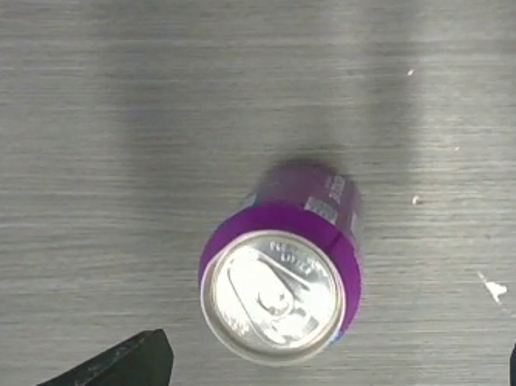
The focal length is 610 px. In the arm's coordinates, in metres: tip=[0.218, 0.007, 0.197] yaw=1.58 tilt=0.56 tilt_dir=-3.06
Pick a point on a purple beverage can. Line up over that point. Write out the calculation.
Purple beverage can: pixel (280, 266)
Spot straight below the gripper: (350, 251)
Offset right in the image ≈ -0.026 m
Offset up in the image ≈ -0.003 m
Image right, in the arm's axes = (cos(yaw), sin(yaw)) = (cos(1.58), sin(1.58)) = (-0.009, 1.000)
Image up, in the arm's axes = (-sin(yaw), cos(yaw)) = (-1.000, -0.009)
Move = offset right · image right + offset up · image up = -0.026 · (-0.009, 1.000) + (-0.003) · (-1.000, -0.009) = (0.003, -0.026) m
New position = tip + move = (0.218, 0.007) + (0.003, -0.026) = (0.221, -0.019) m
Distance to move = √(0.003² + (-0.026)²) = 0.026 m
Lined up before moving (within 0.02 m)? 0.026 ≥ 0.02, so no
